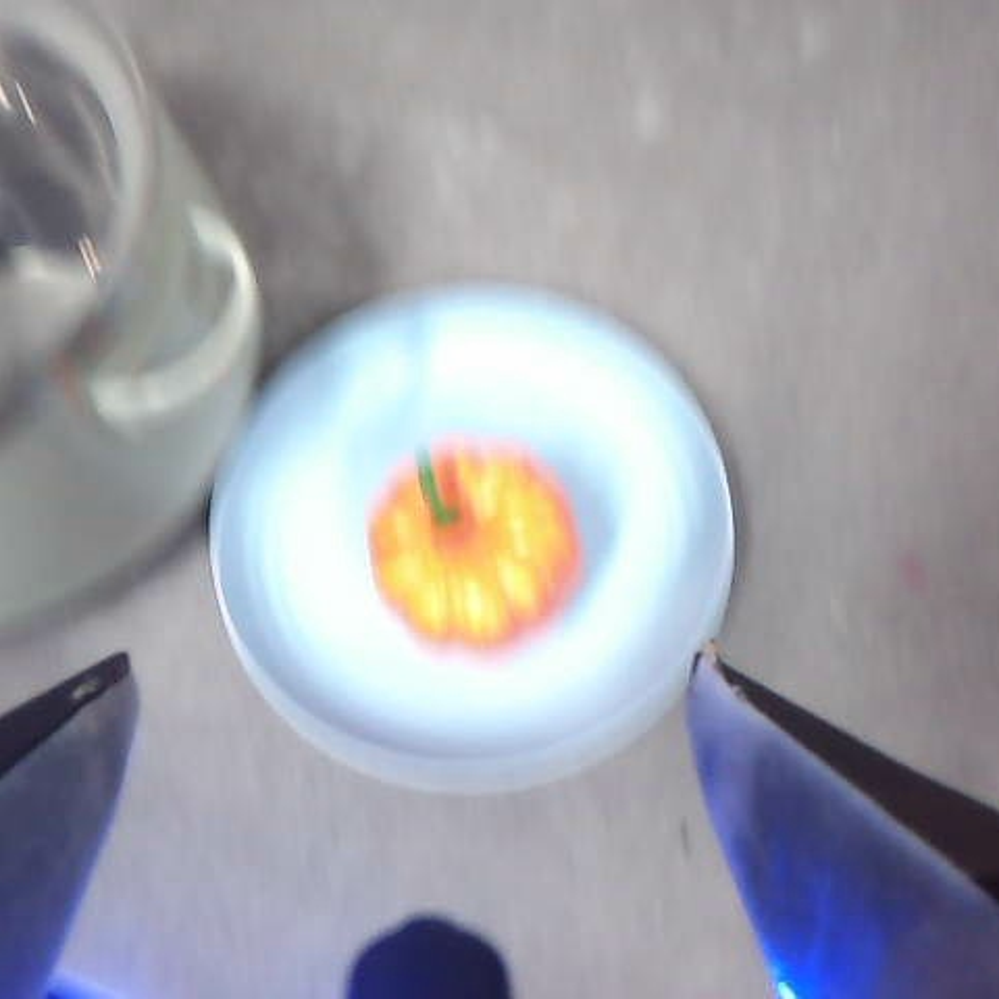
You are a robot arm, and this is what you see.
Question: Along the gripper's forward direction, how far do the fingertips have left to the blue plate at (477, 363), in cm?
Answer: 28.1 cm or so.

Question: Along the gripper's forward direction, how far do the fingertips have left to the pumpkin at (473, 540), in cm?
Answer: 18.2 cm or so.

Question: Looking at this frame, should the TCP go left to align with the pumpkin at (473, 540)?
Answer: no

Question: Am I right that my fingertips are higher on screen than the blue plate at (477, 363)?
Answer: No.

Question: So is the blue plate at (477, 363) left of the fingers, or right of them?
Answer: The blue plate at (477, 363)? right.

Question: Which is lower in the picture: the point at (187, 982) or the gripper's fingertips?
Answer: The point at (187, 982) is lower in the picture.

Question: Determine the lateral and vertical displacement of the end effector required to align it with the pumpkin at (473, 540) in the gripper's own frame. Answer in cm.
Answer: You'd move 2.1 cm right and 5.9 cm down.

